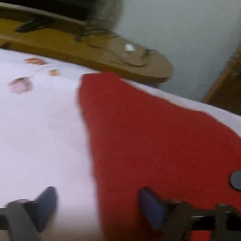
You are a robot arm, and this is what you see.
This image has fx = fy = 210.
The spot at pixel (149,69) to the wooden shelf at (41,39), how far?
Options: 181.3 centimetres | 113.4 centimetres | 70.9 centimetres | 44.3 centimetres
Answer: 44.3 centimetres
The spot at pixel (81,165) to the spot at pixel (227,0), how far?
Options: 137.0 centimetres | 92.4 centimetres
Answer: 137.0 centimetres
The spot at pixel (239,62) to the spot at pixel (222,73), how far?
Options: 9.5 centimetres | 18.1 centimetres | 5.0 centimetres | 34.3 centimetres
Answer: 18.1 centimetres
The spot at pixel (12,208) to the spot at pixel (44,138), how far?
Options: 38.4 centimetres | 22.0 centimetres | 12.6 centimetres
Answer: 12.6 centimetres
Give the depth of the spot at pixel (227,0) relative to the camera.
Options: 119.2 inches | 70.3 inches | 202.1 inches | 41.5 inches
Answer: 41.5 inches
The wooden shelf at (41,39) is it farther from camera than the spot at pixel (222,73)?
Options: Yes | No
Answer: No
